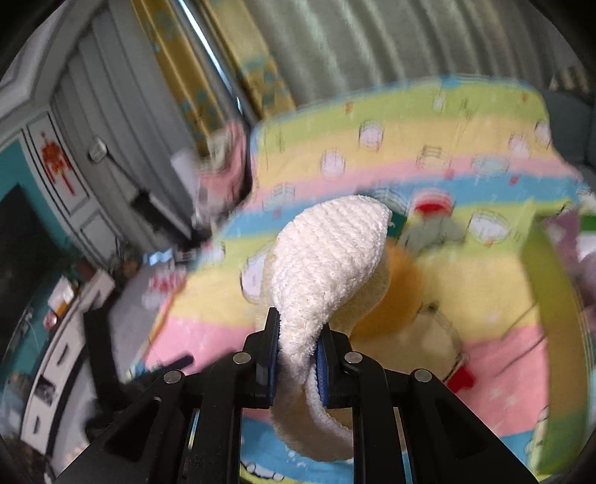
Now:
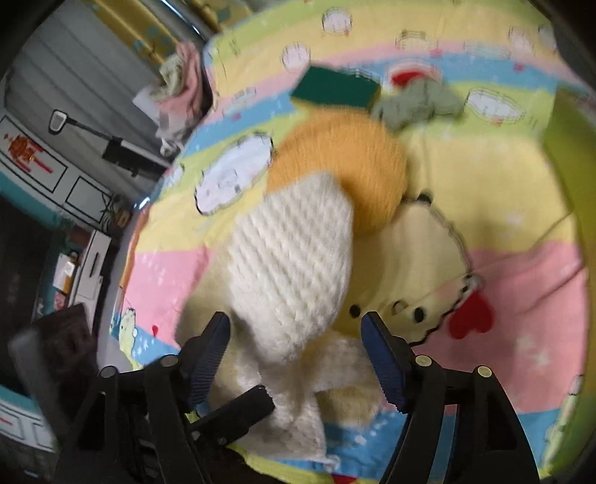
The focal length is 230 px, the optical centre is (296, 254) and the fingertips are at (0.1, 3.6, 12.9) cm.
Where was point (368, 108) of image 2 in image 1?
[396, 238]
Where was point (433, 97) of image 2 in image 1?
[446, 229]
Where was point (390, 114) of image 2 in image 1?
[413, 244]
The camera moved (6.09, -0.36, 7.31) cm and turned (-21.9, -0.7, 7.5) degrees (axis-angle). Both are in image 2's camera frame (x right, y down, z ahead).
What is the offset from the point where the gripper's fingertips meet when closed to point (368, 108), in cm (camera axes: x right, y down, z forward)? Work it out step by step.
Match in image 1: (396, 238)
Lens distortion: too large to triangulate
Depth by eye: about 19.6 cm
Right of the camera: about 7.6 cm
Down from the camera: about -15.2 cm
Offset = (right, down, depth) - fingertips = (7.6, -15.2, 19.6) - (0.1, 3.6, 12.9) = (7.5, -18.8, 6.7) cm
Between the fingers? no
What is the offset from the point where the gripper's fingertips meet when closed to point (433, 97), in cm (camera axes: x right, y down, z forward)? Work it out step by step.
Match in image 1: (446, 229)
Lens distortion: too large to triangulate
Depth by eye: about 14.8 cm
Right of the camera: about 12.8 cm
Down from the camera: about -14.7 cm
Offset = (right, down, depth) - fingertips = (12.8, -14.7, 14.8) - (0.1, 3.6, 12.9) = (12.7, -18.3, 1.9) cm
Between the fingers? no
